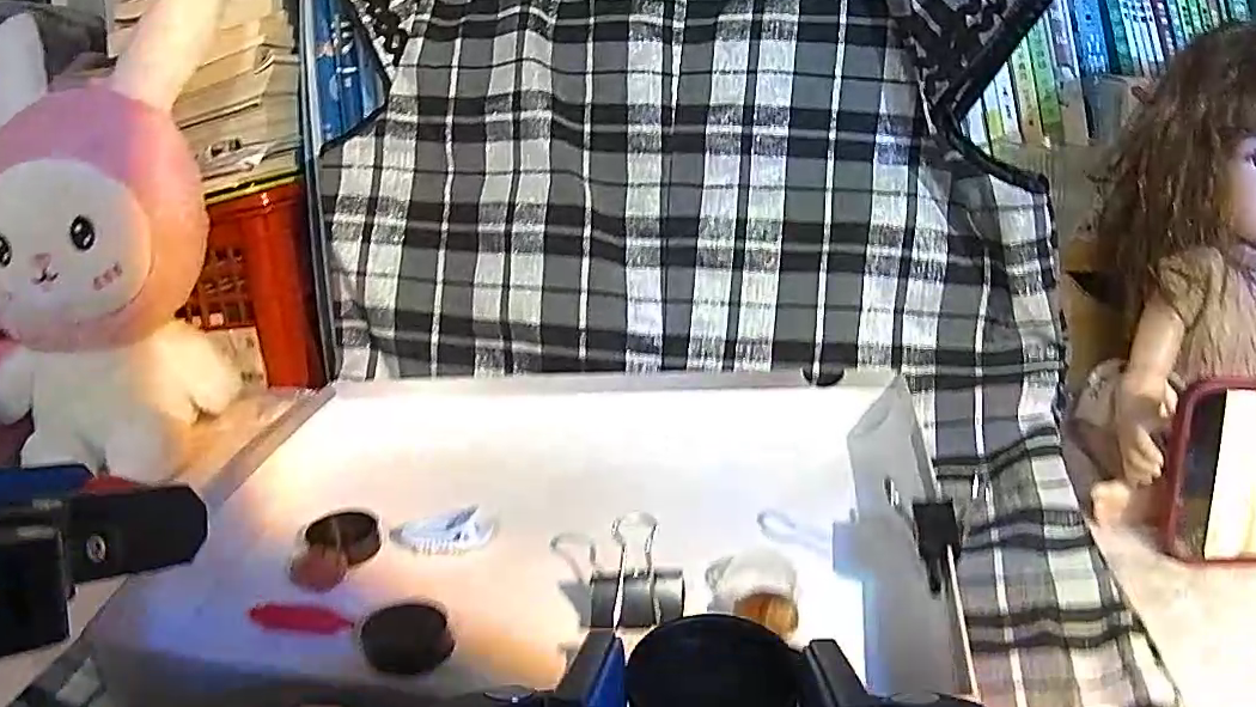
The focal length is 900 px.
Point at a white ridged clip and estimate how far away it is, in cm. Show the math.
Pixel: (447, 531)
Edge pixels: (401, 546), (496, 522)
Size in the image = √((496 - 401)² + (546 - 522)²) = 98 px
Physical size ≈ 4.3 cm
Distance from the camera = focal length · physical size / size in the image = 900 · 4.3 / 98 = 39.5 cm
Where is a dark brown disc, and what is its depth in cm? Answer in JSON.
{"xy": [406, 639], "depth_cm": 29.9}
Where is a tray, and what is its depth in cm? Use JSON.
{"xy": [603, 445], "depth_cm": 43.7}
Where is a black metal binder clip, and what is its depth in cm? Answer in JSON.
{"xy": [636, 595], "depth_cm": 31.6}
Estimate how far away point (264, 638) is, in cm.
30.9
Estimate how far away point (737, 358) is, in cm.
44.9
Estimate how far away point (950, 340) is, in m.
0.450
